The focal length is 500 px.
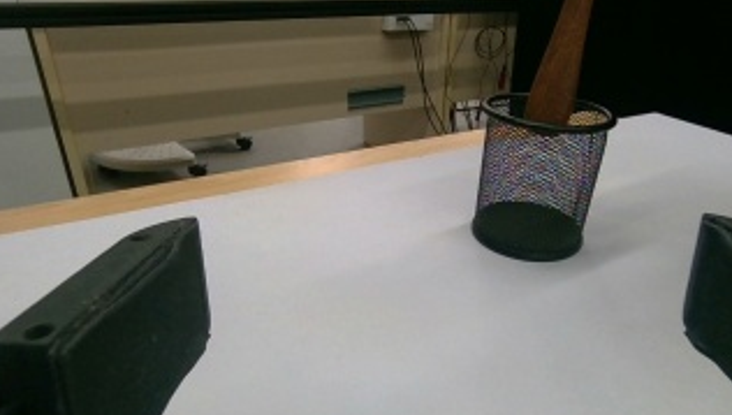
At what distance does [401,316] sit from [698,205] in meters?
0.31

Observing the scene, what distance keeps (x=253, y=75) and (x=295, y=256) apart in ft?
3.85

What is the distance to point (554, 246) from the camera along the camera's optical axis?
1.121ft

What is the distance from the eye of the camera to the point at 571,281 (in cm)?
32.1

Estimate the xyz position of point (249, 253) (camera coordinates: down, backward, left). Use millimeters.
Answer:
(32, -351, 80)

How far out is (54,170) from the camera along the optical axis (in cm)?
126.4

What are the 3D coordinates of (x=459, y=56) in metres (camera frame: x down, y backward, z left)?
(-0.516, -1.700, -0.322)

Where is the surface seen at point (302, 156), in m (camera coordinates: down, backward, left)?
(-0.217, -2.148, 0.266)

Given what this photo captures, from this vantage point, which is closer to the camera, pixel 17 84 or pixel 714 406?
pixel 714 406

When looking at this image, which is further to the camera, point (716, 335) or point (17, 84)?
point (17, 84)

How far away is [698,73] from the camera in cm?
111.5

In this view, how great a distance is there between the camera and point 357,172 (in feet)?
1.58

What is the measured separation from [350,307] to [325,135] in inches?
83.99

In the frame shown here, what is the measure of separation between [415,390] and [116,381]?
0.638 ft

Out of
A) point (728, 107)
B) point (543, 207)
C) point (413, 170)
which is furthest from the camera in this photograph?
point (728, 107)

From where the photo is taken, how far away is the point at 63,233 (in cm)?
37.4

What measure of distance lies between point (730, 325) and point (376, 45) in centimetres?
155.6

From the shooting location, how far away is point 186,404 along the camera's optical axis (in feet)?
0.77

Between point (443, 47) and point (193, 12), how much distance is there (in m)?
0.89

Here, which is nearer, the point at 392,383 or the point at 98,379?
the point at 98,379

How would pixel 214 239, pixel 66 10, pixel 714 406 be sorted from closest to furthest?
pixel 714 406 < pixel 214 239 < pixel 66 10

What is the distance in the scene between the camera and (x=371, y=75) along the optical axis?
1.59 metres

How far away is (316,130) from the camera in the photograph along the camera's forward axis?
245.0 cm
